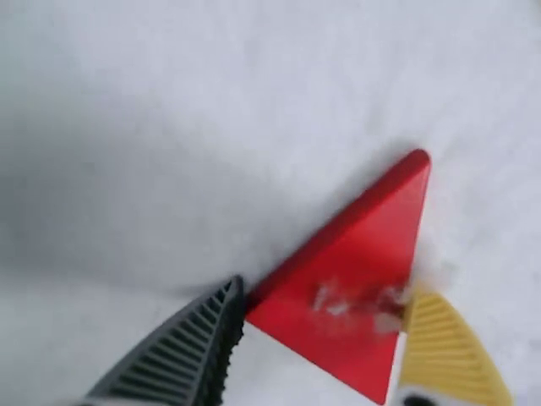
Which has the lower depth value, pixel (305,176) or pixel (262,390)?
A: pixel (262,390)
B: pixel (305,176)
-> B
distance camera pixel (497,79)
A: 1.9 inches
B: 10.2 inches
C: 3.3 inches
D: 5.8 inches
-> C
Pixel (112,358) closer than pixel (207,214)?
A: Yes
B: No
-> B
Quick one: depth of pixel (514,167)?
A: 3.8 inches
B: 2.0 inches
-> A
